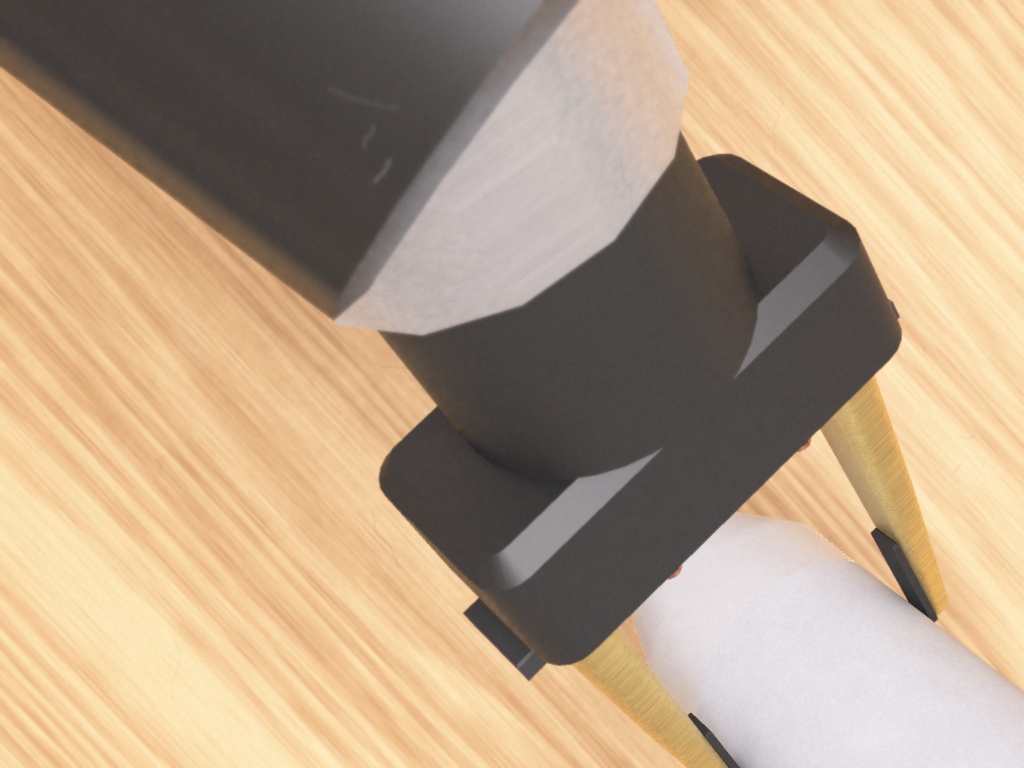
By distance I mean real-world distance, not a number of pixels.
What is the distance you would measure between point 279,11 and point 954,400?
16.94 inches

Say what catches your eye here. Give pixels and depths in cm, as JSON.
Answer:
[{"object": "bottle", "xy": [820, 660], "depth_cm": 40.9}]

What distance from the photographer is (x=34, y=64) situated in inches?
8.91

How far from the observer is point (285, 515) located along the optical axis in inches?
23.61

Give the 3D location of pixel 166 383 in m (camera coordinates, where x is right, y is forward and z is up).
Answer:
(-0.111, 0.597, 0.000)

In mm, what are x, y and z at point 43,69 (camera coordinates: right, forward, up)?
(-57, 225, 38)

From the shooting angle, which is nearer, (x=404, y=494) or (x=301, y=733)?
(x=404, y=494)

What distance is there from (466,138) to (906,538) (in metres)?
0.205

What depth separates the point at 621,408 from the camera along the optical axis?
29.8 cm

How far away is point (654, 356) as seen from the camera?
29.4 centimetres

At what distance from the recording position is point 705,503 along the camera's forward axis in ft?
1.088

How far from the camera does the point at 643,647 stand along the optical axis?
453 mm

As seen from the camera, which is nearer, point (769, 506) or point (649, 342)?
point (649, 342)

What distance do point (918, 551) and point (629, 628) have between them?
20.1cm

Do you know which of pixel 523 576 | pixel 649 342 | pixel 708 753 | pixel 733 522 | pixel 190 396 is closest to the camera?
pixel 649 342

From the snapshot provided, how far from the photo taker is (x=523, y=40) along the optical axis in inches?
8.27

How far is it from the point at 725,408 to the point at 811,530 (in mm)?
136

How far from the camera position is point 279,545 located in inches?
23.63
